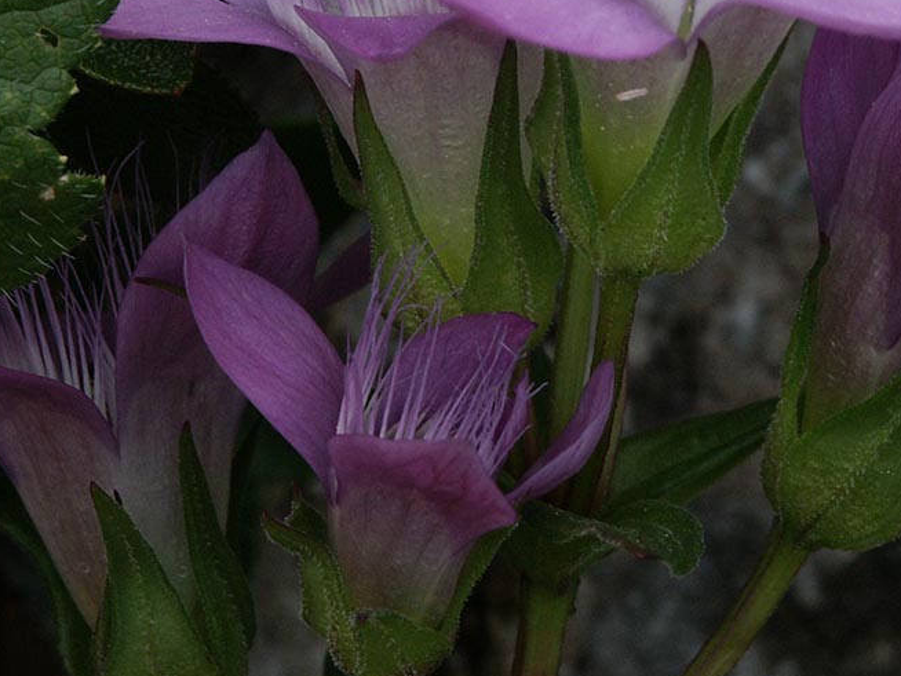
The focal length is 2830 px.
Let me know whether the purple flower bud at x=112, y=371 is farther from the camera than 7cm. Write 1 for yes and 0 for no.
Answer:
1
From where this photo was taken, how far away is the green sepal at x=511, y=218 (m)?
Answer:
approximately 0.117m
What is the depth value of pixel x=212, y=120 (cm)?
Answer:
approximately 13.5cm
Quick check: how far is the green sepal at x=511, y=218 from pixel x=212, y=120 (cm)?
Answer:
approximately 2.3cm
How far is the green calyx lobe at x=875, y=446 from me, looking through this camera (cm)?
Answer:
approximately 11.8cm
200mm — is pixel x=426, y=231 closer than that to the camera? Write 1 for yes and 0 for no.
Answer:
1
